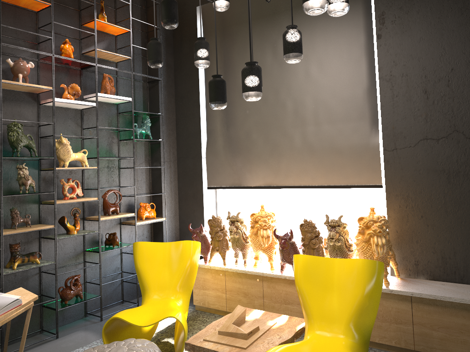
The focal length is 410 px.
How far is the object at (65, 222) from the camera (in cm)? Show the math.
Opposite edges: (74, 207), (74, 234)
True span ≈ 27.8 cm
Apparent span = 234 - 207 = 27 px
Depth = focal length * true span / apparent span = 410 * 27.8 / 27 = 422.1 cm
